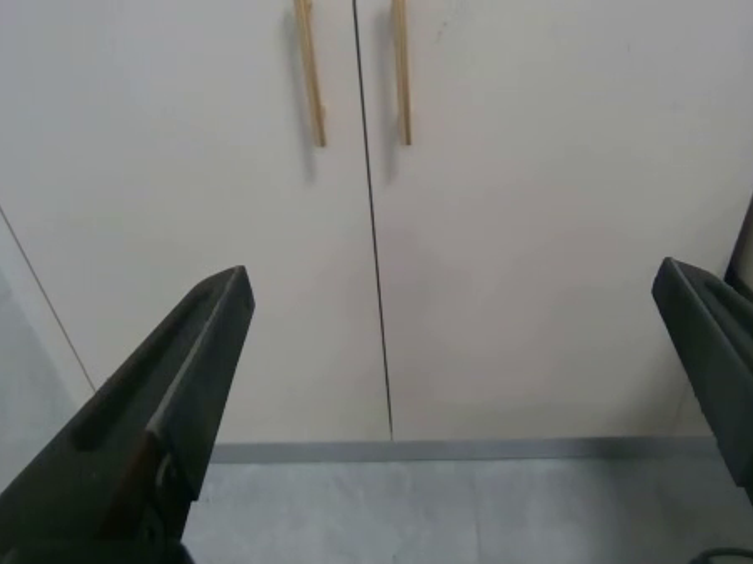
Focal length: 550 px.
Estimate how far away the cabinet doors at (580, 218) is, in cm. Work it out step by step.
True size: about 36.6 cm
Edges: (376, 218), (740, 218)
Apparent size = 740 - 376 = 364 px
Depth = focal length * true size / apparent size = 550 * 36.6 / 364 = 55.3 cm
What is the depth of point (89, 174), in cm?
51.9
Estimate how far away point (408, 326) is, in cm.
62.9
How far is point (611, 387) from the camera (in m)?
0.690
